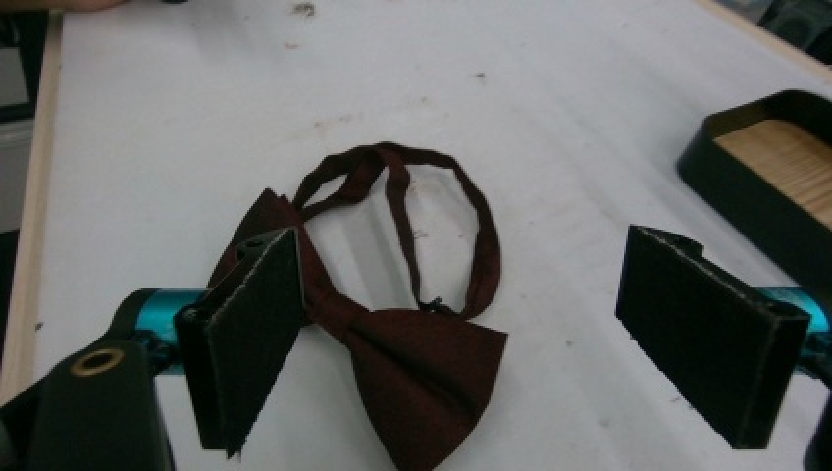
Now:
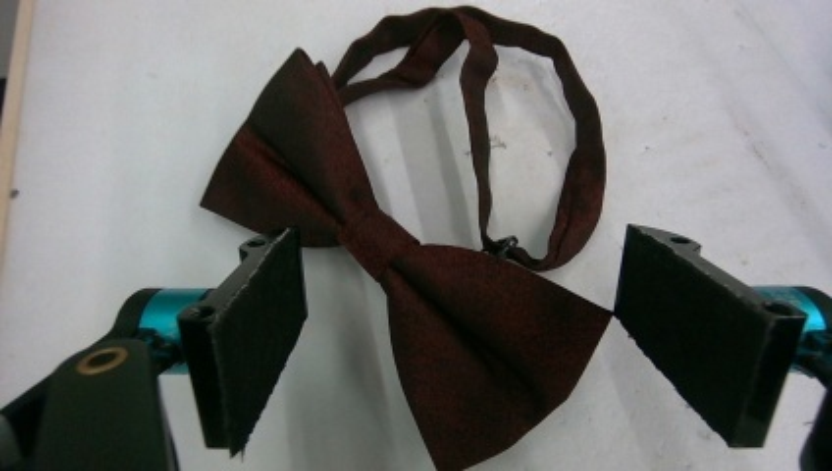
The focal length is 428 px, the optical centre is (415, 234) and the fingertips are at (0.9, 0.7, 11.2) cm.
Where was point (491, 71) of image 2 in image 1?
[407, 185]
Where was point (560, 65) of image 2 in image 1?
[458, 173]
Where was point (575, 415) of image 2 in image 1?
[506, 425]
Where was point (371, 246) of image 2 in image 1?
[334, 316]
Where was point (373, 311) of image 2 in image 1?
[341, 371]
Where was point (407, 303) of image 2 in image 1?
[365, 353]
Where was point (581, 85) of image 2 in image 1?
[473, 185]
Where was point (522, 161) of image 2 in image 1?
[441, 245]
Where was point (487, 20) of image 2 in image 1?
[400, 150]
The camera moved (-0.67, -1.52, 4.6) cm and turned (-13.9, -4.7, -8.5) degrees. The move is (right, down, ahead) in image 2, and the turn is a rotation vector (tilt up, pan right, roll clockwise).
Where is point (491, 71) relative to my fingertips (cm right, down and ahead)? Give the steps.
Match in image 1: (407, 185)
Lens distortion: small
With the camera's turn undone = (407, 185) rotated by (13.9, 4.7, 8.5) degrees = (459, 77)
Disparity in x = 459 - 491 = -32 px
Pixels from centre = 459 - 415 = 44 px
Depth = (focal length * move right - pixels from centre * move ahead) / disparity = (428 * (-0.67) - 44 * 4.6) / (-32) = (-286.76 - 202.4) / (-32) = -489.16 / (-32) = 15.3 cm
Right of the camera = (x - centre x) * depth / focal length = (491 - 415) * 15.3 / 428 = 2.7 cm
Down from the camera = (y - centre y) * depth / focal length = (71 - 234) * 15.3 / 428 = -5.8 cm
From the fingertips = (right, down, depth) - fingertips = (2.7, -5.8, 15.3) - (0.9, 0.7, 11.2) = (1.8, -6.5, 4.1) cm
Would closing now pinch that exact spot? no
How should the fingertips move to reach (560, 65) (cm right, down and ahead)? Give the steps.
Match in image 1: (458, 173)
Lens distortion: small
With the camera's turn undone = (458, 173) rotated by (13.9, 4.7, 8.5) degrees = (515, 70)
Disparity in x = 515 - 560 = -45 px
Pixels from centre = 515 - 415 = 100 px
Depth = (focal length * move right - pixels from centre * move ahead) / disparity = (428 * (-0.67) - 100 * 4.6) / (-45) = (-286.76 - 460) / (-45) = -746.76 / (-45) = 16.6 cm
Right of the camera = (x - centre x) * depth / focal length = (560 - 415) * 16.6 / 428 = 5.6 cm
Down from the camera = (y - centre y) * depth / focal length = (65 - 234) * 16.6 / 428 = -6.6 cm
From the fingertips = (right, down, depth) - fingertips = (5.6, -6.6, 16.6) - (0.9, 0.7, 11.2) = (4.7, -7.3, 5.4) cm
Would closing now pinch that exact spot? no
